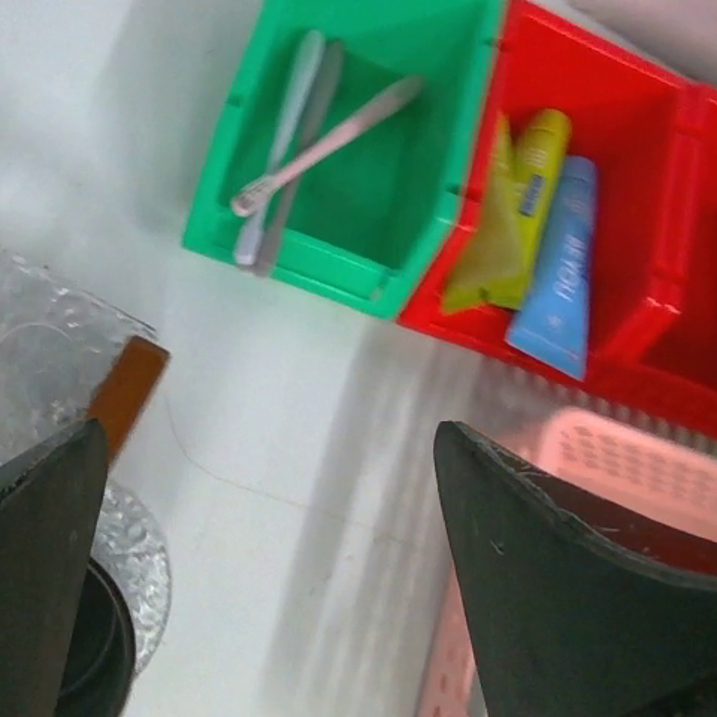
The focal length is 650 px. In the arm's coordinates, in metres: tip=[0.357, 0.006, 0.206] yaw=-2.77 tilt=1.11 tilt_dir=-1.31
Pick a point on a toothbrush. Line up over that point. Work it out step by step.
Toothbrush: at (311, 45)
Spot straight below the gripper: (187, 477)
Offset right in the image ≈ 0.064 m
Offset up in the image ≈ 0.253 m
Image right, in the arm's axes = (cos(yaw), sin(yaw)) = (cos(-2.77), sin(-2.77)) = (-0.932, -0.363)
Image up, in the arm's axes = (-sin(yaw), cos(yaw)) = (0.363, -0.932)
Move = offset right * image right + offset up * image up = 0.064 * (-0.932, -0.363) + 0.253 * (0.363, -0.932) = (0.032, -0.259) m
Goal = tip + move = (0.357, 0.006) + (0.032, -0.259) = (0.389, -0.253) m
Length of the move = sqrt(0.032^2 + (-0.259)^2) = 0.261 m
Already lined up (within 0.02 m)? 0.261 >= 0.02, so no
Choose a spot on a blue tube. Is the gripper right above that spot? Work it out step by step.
Blue tube: at (548, 324)
Spot straight below the gripper: (187, 477)
Offset right in the image ≈ 0.184 m
Offset up in the image ≈ 0.079 m
Image right, in the arm's axes = (cos(yaw), sin(yaw)) = (cos(-2.77), sin(-2.77)) = (-0.932, -0.363)
Image up, in the arm's axes = (-sin(yaw), cos(yaw)) = (0.363, -0.932)
Move = offset right * image right + offset up * image up = 0.184 * (-0.932, -0.363) + 0.079 * (0.363, -0.932) = (-0.143, -0.140) m
Goal = tip + move = (0.357, 0.006) + (-0.143, -0.140) = (0.214, -0.134) m
Length of the move = sqrt((-0.143)^2 + (-0.140)^2) = 0.200 m
Lined up (within 0.02 m)? 0.200 >= 0.02, so no
